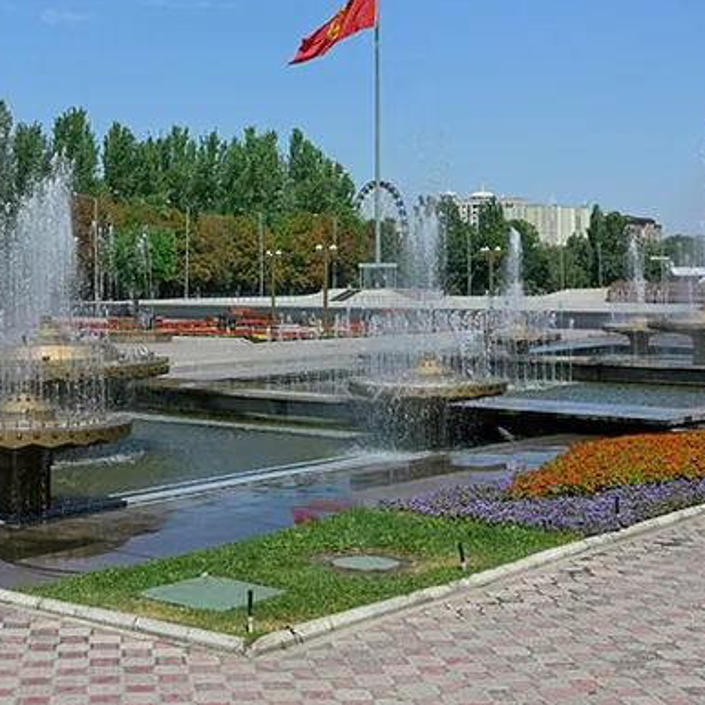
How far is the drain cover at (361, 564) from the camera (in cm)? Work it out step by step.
Edges: (330, 563), (401, 563)
Physical size ≈ 33.3 cm
Size in the image = 401 - 330 = 71 px
Focal length ≈ 1370 px
Distance from the camera = focal length × physical size / size in the image = 1370 × 33.3 / 71 = 642.5 cm
